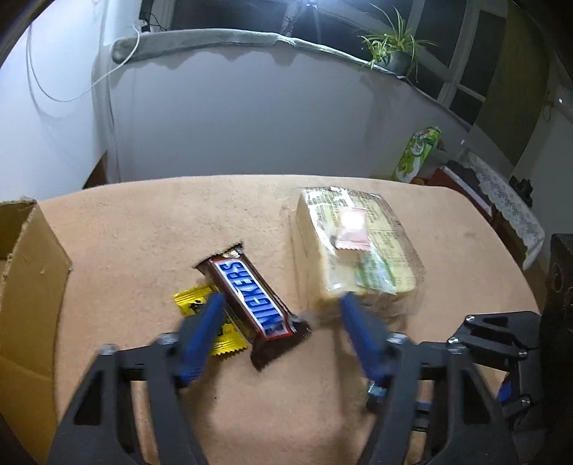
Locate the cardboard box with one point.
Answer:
(29, 272)

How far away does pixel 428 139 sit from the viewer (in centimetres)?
69.2

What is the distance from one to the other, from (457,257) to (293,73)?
576 mm

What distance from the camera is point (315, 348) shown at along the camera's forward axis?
0.118 m

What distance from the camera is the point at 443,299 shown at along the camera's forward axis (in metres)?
0.162

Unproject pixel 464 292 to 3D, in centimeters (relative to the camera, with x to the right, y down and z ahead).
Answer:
(19.8, 5.7, 17.4)

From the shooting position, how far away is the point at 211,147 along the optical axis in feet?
1.885

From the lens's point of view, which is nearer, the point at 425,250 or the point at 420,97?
the point at 425,250

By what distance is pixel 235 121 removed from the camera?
539mm

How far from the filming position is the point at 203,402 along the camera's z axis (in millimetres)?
84

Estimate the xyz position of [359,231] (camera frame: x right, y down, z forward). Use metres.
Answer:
(0.051, -0.005, 0.141)

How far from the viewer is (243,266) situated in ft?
0.402

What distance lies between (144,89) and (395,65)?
30.19 inches

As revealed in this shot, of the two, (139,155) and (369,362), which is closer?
(369,362)

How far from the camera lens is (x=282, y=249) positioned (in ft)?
0.541

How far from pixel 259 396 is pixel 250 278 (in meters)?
0.065

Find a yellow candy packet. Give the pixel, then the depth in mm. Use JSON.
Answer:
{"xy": [229, 342], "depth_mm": 105}

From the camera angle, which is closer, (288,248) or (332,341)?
(332,341)

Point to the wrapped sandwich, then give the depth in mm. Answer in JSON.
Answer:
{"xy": [355, 250], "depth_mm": 130}

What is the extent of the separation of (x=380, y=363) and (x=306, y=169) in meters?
0.737
